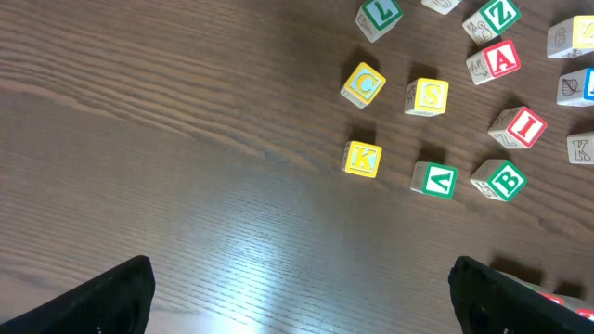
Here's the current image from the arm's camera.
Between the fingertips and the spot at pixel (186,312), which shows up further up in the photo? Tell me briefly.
In the photo, the fingertips appear further up.

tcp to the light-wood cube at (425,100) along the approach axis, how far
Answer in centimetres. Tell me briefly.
Still 21.1cm.

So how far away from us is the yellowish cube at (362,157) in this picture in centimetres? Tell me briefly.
That's 28.5cm.

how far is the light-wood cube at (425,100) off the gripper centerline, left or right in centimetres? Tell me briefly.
Should be 11.9cm right.

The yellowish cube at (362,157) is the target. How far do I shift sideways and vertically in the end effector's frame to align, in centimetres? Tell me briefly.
You'd move 6.0cm right and 4.5cm down.

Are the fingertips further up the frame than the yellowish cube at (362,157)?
No.

